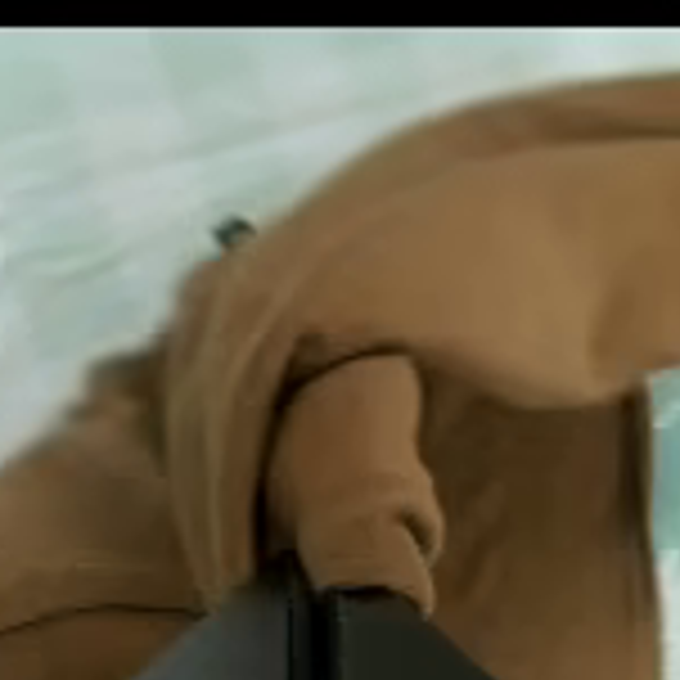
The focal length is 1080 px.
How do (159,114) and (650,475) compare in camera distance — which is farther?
(650,475)

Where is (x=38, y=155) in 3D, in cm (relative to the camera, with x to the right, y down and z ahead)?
(-10.6, -6.5, 38.6)

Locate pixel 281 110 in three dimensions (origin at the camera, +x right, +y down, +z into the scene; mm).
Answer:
(-23, -91, 439)

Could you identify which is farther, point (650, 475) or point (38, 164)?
point (650, 475)

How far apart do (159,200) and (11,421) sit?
0.100 m

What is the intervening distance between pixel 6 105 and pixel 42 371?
0.093 m

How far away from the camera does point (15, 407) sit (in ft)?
1.221

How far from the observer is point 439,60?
48.2cm

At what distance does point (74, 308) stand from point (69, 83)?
0.266ft

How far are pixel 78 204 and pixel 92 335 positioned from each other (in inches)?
1.85

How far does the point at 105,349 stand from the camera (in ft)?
1.285

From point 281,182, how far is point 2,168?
0.110 m

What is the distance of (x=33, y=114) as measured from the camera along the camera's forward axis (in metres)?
0.387

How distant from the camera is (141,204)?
404 mm

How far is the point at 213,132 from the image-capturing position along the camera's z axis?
16.64 inches

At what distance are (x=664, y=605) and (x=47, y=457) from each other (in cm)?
33.2

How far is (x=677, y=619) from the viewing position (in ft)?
1.811

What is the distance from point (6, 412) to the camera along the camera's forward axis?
0.371 metres

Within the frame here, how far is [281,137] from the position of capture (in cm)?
43.8

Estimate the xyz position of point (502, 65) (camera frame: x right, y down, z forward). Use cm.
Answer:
(7.3, -12.4, 50.1)
